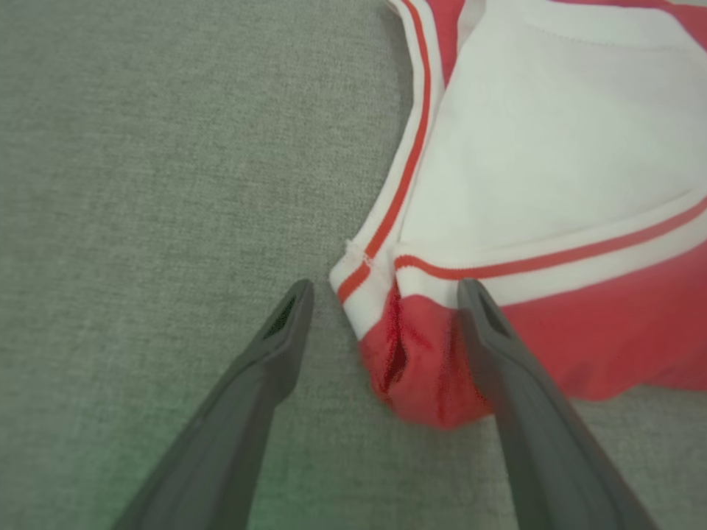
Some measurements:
Is the surface at 167,436 nearer than 200 mm to the camera or not?
Yes.
how much deeper in the frame is the surface at 119,109 than the surface at 328,443
Around 34 mm deeper.
Checking: how far is the surface at 397,29 from my camera right now?
Roughly 165 mm from the viewpoint.
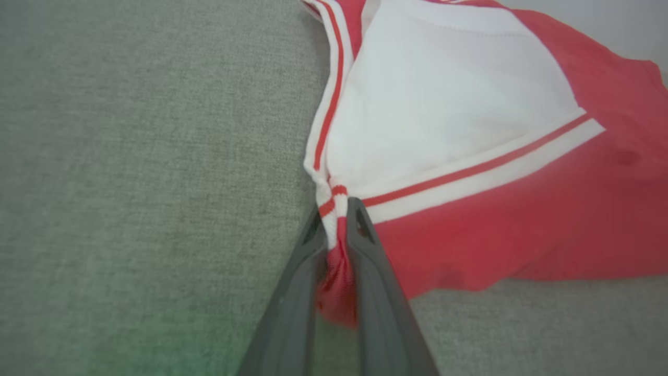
Is the surface at 583,248 nearer than 220 mm to the camera or not?
Yes.
Checking: how far is the surface at 228,220 from my camera right now?
Roughly 97 mm from the viewpoint.
